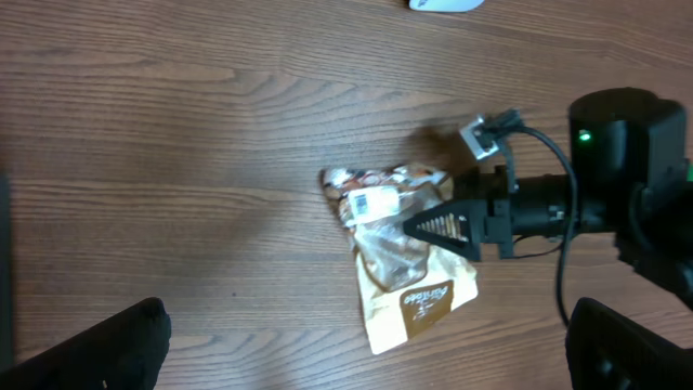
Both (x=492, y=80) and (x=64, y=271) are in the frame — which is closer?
(x=64, y=271)

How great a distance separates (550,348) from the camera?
497mm

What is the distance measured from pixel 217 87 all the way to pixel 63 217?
195mm

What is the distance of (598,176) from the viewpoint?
28.3cm

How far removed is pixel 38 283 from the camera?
0.337 metres

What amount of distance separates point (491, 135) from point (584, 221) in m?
0.110

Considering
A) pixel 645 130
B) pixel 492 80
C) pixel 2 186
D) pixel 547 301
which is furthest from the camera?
pixel 547 301

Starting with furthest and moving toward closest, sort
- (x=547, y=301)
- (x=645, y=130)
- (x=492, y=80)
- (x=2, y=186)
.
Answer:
(x=547, y=301), (x=492, y=80), (x=2, y=186), (x=645, y=130)

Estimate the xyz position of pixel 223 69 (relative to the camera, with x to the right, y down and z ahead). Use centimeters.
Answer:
(-12.9, -13.0, 36.1)

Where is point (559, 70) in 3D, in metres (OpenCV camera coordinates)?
(0.279, -0.165, 0.461)

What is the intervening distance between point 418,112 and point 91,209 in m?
0.362

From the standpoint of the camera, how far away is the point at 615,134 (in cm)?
25.9

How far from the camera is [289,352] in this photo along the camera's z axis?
404 mm

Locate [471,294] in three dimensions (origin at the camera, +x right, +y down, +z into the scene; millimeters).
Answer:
(159, 126, 452)

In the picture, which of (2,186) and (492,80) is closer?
(2,186)

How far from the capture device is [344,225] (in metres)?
0.397

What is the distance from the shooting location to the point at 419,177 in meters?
0.409

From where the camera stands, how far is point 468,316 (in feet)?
1.505

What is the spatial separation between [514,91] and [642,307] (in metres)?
0.397

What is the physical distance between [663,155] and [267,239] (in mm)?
353

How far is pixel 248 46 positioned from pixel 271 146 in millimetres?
106

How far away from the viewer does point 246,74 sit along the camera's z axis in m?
0.366
